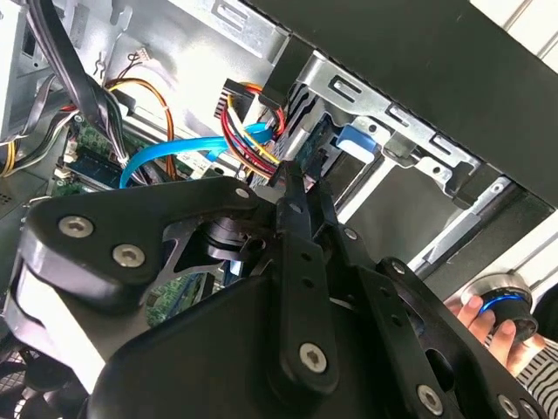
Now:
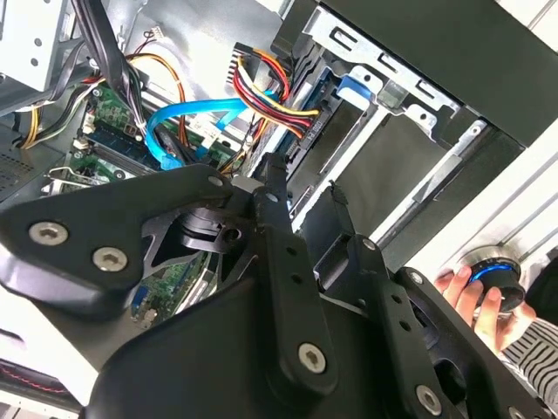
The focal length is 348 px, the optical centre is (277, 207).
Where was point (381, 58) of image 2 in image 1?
[389, 111]
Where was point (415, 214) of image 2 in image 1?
[426, 275]
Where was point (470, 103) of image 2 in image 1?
[490, 161]
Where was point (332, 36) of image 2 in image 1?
[331, 85]
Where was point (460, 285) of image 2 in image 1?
[471, 315]
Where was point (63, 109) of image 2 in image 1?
[43, 135]
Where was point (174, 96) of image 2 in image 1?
[163, 121]
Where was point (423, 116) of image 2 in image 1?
[436, 169]
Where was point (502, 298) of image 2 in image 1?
[516, 331]
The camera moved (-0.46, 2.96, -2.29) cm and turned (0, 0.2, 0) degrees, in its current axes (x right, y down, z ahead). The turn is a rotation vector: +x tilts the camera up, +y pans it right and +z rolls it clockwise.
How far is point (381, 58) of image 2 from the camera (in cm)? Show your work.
Match in image 1: (389, 111)
Lens distortion: small
With the camera's turn undone = (389, 111) rotated by (0, -0.2, 0) degrees = (388, 111)
Parallax in y = 111 - 58 = 53 px
Pixels from centre = 111 - 207 = -96 px
Depth = (focal length × move down - pixels from centre × move ahead) / parallax = (348 × 2.96 - (-96) × (-2.29)) / 53 = (1030.08 - 219.84) / 53 = 810.24 / 53 = 15.3 cm
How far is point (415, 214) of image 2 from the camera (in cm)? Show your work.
Match in image 1: (426, 275)
Lens distortion: small
With the camera's turn undone = (426, 275) rotated by (0, -0.2, 0) degrees = (425, 275)
Parallax in y = 275 - 214 = 61 px
Pixels from centre = 275 - 207 = 68 px
Depth = (focal length × move down - pixels from centre × move ahead) / parallax = (348 × 2.96 - 68 × (-2.29)) / 61 = (1030.08 - (-155.72)) / 61 = 1185.8 / 61 = 19.4 cm
